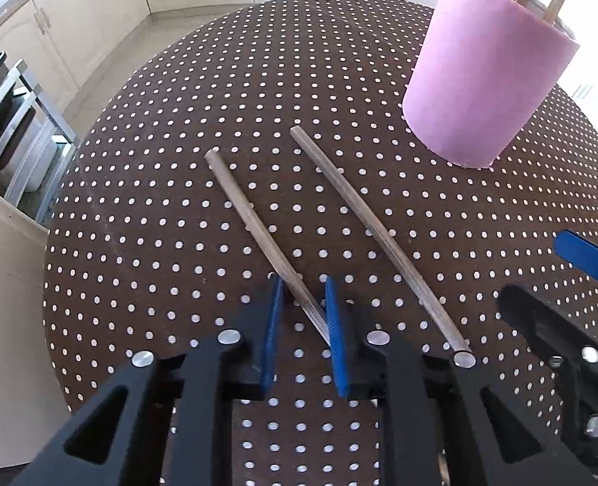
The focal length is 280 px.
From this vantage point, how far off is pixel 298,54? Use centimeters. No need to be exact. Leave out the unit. 22
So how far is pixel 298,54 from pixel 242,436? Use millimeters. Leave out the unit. 301
